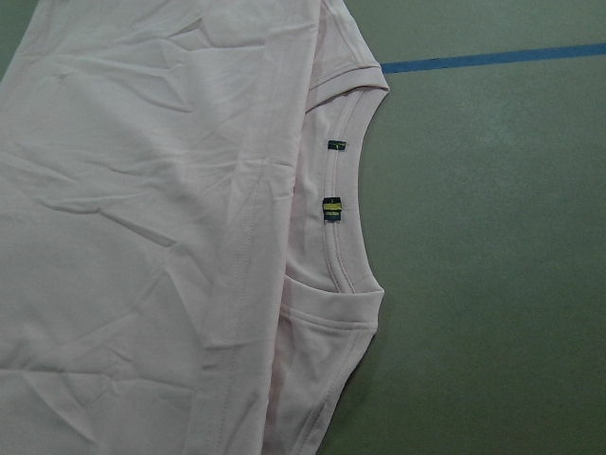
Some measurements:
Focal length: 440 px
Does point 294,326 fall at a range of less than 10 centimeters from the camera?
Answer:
no
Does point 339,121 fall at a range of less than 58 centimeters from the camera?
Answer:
yes
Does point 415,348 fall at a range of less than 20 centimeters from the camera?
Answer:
no
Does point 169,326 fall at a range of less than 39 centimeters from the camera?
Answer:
yes
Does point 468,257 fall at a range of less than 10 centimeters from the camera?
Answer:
no
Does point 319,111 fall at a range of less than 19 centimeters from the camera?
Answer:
no
